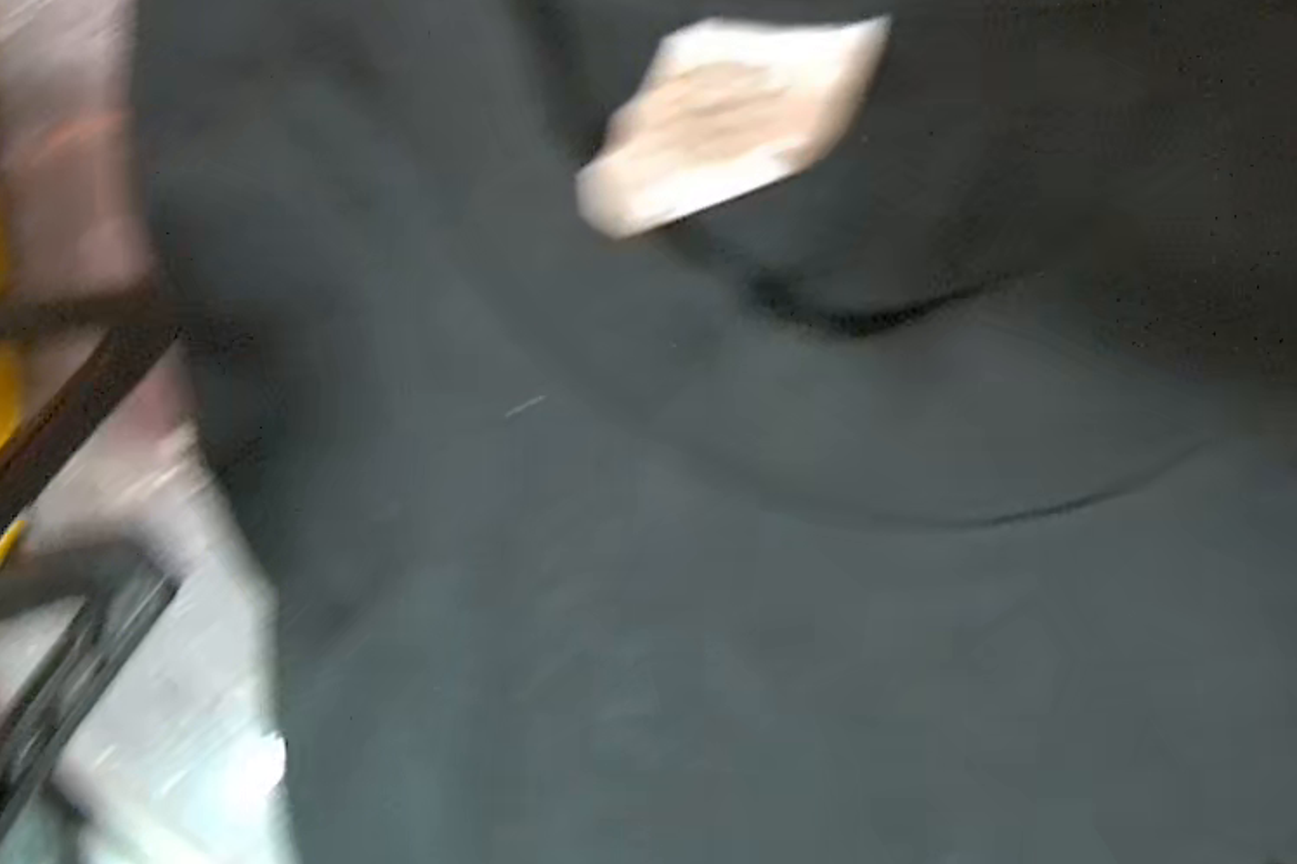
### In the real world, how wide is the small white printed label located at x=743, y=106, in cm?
2.5cm.

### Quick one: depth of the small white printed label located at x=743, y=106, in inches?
6.8in.

